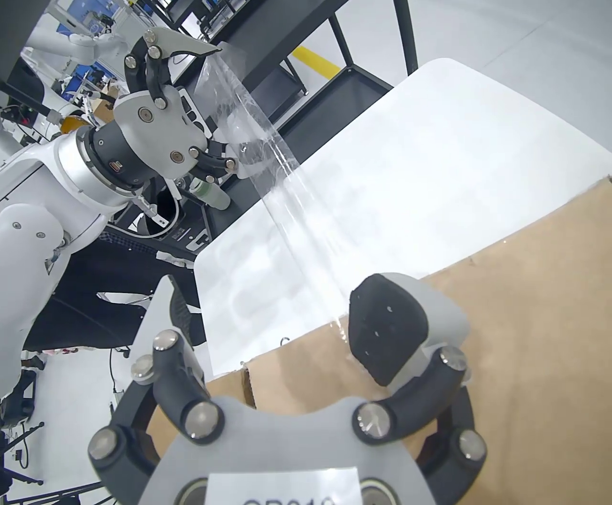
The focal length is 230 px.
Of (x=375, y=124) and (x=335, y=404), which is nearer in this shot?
(x=335, y=404)

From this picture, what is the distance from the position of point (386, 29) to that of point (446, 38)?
13.95 inches

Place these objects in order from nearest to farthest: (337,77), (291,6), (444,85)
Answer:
(444,85) → (291,6) → (337,77)

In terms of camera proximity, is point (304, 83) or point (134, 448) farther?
point (304, 83)

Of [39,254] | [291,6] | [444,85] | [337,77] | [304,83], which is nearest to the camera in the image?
[39,254]

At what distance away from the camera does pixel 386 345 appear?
8.7 centimetres

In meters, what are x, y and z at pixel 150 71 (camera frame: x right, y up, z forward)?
(-0.113, 0.141, 0.167)

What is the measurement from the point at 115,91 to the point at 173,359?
1557 mm

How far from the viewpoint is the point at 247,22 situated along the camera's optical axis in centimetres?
50.6

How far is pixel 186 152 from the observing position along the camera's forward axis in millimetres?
210

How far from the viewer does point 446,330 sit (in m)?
0.074

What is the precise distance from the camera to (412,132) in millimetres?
329

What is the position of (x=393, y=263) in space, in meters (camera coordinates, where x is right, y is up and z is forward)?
(0.122, -0.015, 0.289)

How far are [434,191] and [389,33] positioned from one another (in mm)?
1478

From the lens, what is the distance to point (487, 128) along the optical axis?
10.83 inches

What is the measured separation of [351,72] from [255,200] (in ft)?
1.685

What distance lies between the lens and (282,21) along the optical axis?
40.2cm

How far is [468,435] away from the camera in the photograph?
62 mm

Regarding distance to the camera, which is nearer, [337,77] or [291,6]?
[291,6]

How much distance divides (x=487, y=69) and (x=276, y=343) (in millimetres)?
1370

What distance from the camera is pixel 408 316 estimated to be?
0.260 feet

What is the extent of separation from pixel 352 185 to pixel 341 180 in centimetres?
2.3

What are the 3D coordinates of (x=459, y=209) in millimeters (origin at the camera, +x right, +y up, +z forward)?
(196, 52, 267)
